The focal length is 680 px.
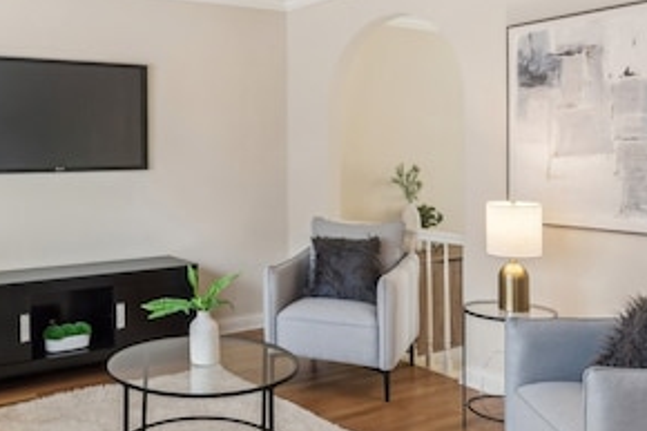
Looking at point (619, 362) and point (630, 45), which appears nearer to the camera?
point (619, 362)

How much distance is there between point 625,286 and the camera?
3.45 metres

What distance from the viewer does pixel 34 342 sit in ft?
12.2

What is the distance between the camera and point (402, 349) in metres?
3.87

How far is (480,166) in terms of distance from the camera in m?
3.97

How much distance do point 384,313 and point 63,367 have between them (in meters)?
1.88

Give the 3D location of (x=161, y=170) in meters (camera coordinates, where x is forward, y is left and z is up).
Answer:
(4.53, 1.12, 0.31)

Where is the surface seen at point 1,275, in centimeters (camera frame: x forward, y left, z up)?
(372, 187, -36)

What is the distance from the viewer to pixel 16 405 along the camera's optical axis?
3.37 m

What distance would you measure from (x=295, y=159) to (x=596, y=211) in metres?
2.26

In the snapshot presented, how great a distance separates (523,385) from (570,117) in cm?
141

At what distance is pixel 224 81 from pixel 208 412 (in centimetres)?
240

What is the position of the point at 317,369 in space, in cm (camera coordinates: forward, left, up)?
(418, 6, -91)

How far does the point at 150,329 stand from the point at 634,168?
107 inches

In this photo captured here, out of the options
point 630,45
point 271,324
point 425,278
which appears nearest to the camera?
point 630,45

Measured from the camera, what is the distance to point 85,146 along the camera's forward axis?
412 centimetres

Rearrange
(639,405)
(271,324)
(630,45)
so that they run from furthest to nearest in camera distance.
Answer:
(271,324)
(630,45)
(639,405)

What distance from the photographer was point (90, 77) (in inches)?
162

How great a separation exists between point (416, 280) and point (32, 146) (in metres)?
2.41

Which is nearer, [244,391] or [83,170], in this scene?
[244,391]

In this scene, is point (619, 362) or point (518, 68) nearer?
point (619, 362)

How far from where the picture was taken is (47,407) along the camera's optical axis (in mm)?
3350

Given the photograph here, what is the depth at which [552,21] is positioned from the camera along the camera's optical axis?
3.55m
